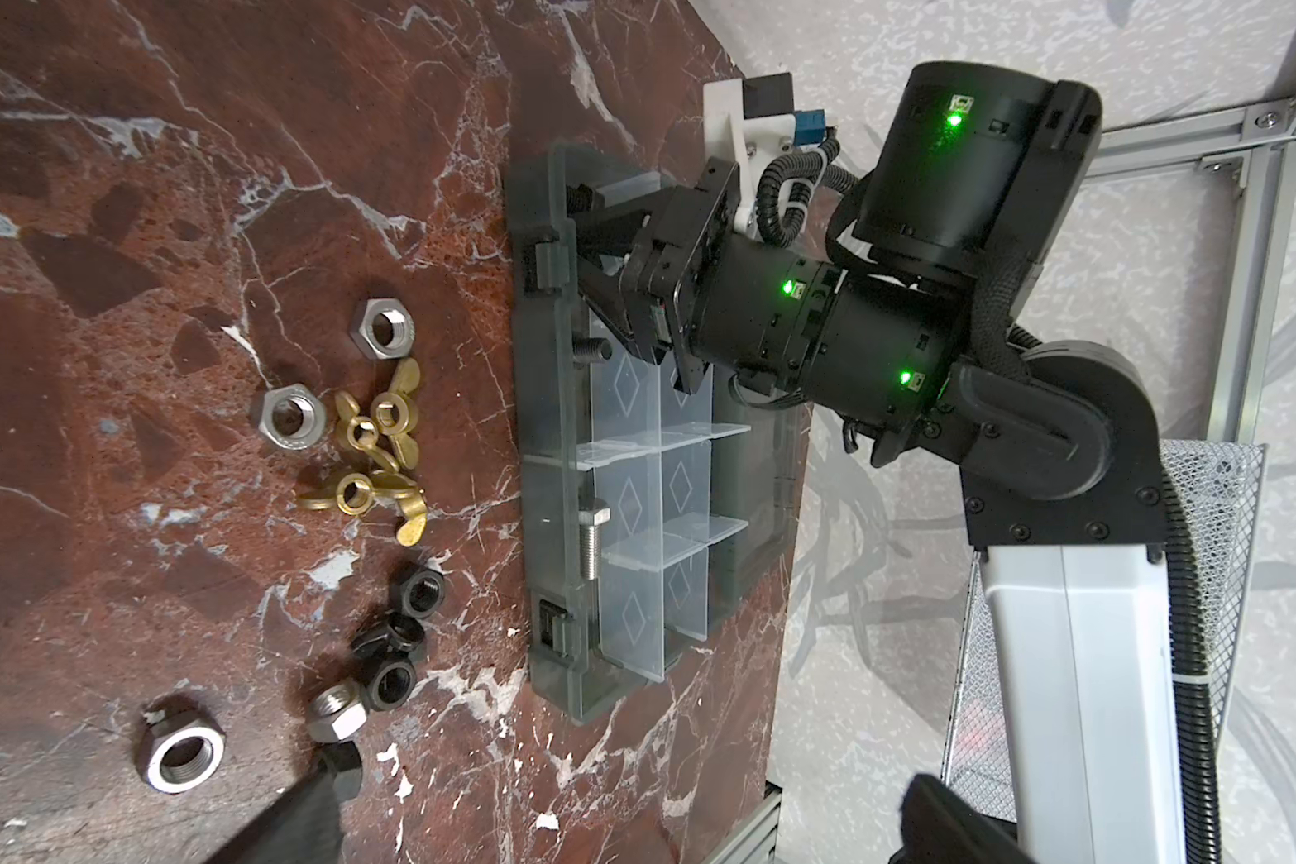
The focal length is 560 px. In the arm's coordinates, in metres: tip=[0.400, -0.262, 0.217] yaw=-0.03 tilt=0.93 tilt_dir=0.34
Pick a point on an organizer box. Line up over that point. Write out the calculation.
Organizer box: pixel (548, 477)
Spot straight below the gripper: (208, 572)
Gap right in the image ≈ 0.159 m
Gap up in the image ≈ 0.018 m
Image right, in the arm's axes = (cos(yaw), sin(yaw)) = (cos(-0.03), sin(-0.03)) = (1.000, -0.030)
Image up, in the arm's axes = (-sin(yaw), cos(yaw)) = (0.030, 1.000)
Move = gap right × image right + gap up × image up = 0.159 × (1.000, -0.030) + 0.018 × (0.030, 1.000) = (0.160, 0.013) m
Goal = tip + move = (0.400, -0.262) + (0.160, 0.013) = (0.560, -0.249) m
Length of the move = √(0.160² + 0.013²) = 0.161 m
Lined up before the move (within 0.02 m)? 0.161 ≥ 0.02, so no
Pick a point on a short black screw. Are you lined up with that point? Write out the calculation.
Short black screw: pixel (590, 346)
Spot straight below the gripper: (208, 572)
Gap right in the image ≈ 0.171 m
Gap up in the image ≈ 0.086 m
Image right, in the arm's axes = (cos(yaw), sin(yaw)) = (cos(-0.03), sin(-0.03)) = (1.000, -0.030)
Image up, in the arm's axes = (-sin(yaw), cos(yaw)) = (0.030, 1.000)
Move = gap right × image right + gap up × image up = 0.171 × (1.000, -0.030) + 0.086 × (0.030, 1.000) = (0.174, 0.081) m
Goal = tip + move = (0.400, -0.262) + (0.174, 0.081) = (0.574, -0.181) m
Length of the move = √(0.174² + 0.081²) = 0.192 m
Lined up (within 0.02 m)? 0.192 ≥ 0.02, so no
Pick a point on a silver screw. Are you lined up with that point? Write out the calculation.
Silver screw: pixel (590, 543)
Spot straight below the gripper: (208, 572)
Gap right in the image ≈ 0.177 m
Gap up in the image ≈ -0.021 m, ignoring height (the point only appears above the landing spot because of the viewpoint)
Image right, in the arm's axes = (cos(yaw), sin(yaw)) = (cos(-0.03), sin(-0.03)) = (1.000, -0.030)
Image up, in the arm's axes = (-sin(yaw), cos(yaw)) = (0.030, 1.000)
Move = gap right × image right + gap up × image up = 0.177 × (1.000, -0.030) + (-0.021) × (0.030, 1.000) = (0.176, -0.026) m
Goal = tip + move = (0.400, -0.262) + (0.176, -0.026) = (0.576, -0.288) m
Length of the move = √(0.176² + (-0.026)²) = 0.178 m
Lined up (within 0.02 m)? 0.178 ≥ 0.02, so no
